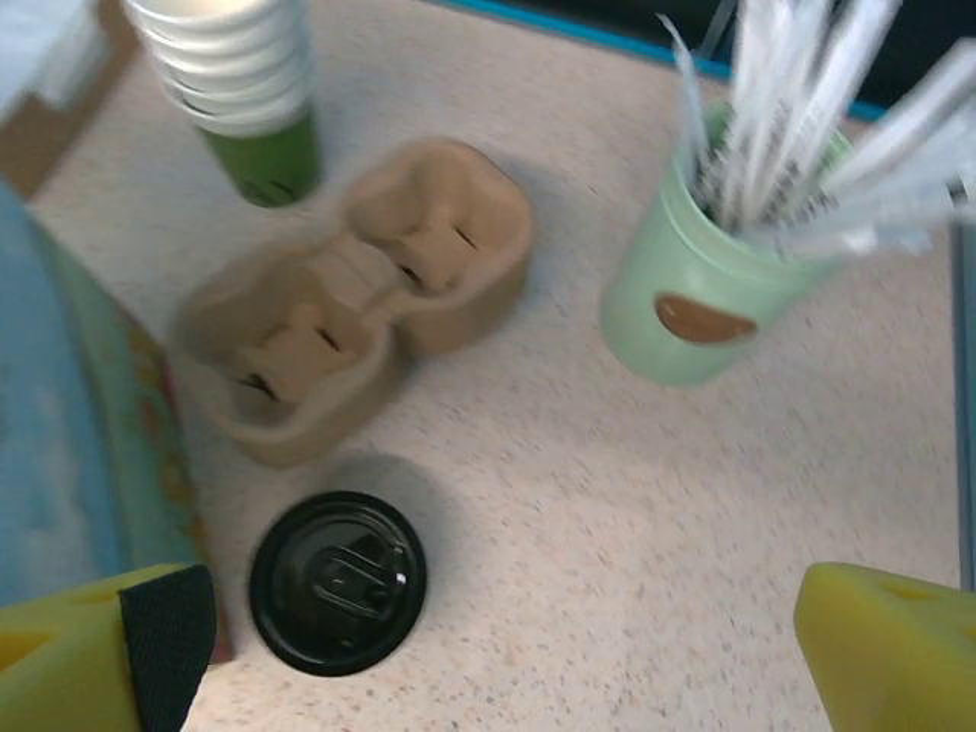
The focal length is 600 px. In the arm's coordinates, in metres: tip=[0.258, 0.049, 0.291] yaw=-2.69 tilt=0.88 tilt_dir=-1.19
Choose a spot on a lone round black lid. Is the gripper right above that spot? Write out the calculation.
Lone round black lid: pixel (337, 580)
Going straight down, the gripper lands at: (454, 626)
Error right in the image ≈ -0.064 m
Error up in the image ≈ 0.022 m
Image right, in the arm's axes = (cos(yaw), sin(yaw)) = (cos(-2.69), sin(-2.69)) = (-0.900, -0.436)
Image up, in the arm's axes = (-sin(yaw), cos(yaw)) = (0.436, -0.900)
Move = error right * image right + error up * image up = -0.064 * (-0.900, -0.436) + 0.022 * (0.436, -0.900) = (0.067, 0.008) m
Goal = tip + move = (0.258, 0.049) + (0.067, 0.008) = (0.325, 0.057) m
Distance to move = sqrt(0.067^2 + 0.008^2) = 0.067 m
Lined up (within 0.02 m)? 0.067 >= 0.02, so no
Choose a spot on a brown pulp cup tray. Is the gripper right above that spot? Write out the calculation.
Brown pulp cup tray: pixel (360, 290)
Going straight down, the gripper lands at: (454, 626)
Error right in the image ≈ -0.056 m
Error up in the image ≈ 0.166 m
Image right, in the arm's axes = (cos(yaw), sin(yaw)) = (cos(-2.69), sin(-2.69)) = (-0.900, -0.436)
Image up, in the arm's axes = (-sin(yaw), cos(yaw)) = (0.436, -0.900)
Move = error right * image right + error up * image up = -0.056 * (-0.900, -0.436) + 0.166 * (0.436, -0.900) = (0.123, -0.125) m
Goal = tip + move = (0.258, 0.049) + (0.123, -0.125) = (0.381, -0.076) m
Distance to move = sqrt(0.123^2 + (-0.125)^2) = 0.175 m
Lined up (within 0.02 m)? 0.175 >= 0.02, so no
